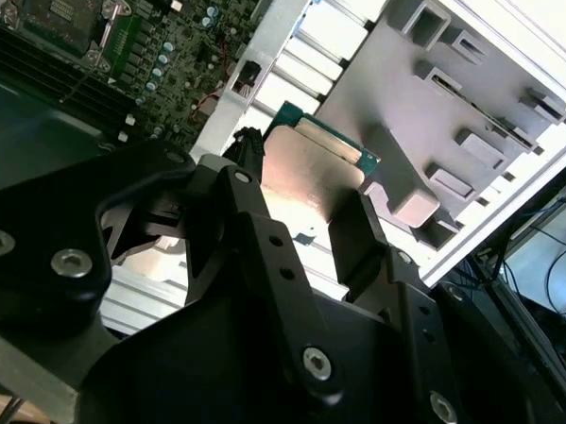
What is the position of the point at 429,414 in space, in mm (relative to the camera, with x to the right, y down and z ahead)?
(26, 36, 68)

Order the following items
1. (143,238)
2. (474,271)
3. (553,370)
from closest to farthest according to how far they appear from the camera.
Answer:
(143,238) < (553,370) < (474,271)

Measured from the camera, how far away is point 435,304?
0.10 meters

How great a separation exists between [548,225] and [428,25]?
52.60 inches

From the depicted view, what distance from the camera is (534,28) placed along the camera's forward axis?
0.35m

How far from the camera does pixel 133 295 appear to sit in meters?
0.53

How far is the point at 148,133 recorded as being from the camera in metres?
0.38

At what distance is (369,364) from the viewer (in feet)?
0.26

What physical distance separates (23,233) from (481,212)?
1.611 ft

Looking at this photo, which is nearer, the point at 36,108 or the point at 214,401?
the point at 214,401

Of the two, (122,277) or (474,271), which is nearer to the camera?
(122,277)

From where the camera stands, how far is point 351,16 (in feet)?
1.11

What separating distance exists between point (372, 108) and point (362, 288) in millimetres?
293

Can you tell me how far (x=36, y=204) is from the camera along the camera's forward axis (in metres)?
0.07

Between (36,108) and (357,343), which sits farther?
(36,108)

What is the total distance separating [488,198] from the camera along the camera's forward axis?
1.477ft

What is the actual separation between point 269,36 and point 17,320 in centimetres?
17.5

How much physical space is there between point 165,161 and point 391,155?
0.28m

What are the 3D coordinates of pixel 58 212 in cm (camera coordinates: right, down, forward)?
(-4.5, 0.0, 7.4)

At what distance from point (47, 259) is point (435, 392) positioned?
76 millimetres

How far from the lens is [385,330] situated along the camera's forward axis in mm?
92

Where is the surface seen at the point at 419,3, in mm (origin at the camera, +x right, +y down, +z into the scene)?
(110, -169, 300)

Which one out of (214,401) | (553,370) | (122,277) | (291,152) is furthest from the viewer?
(553,370)
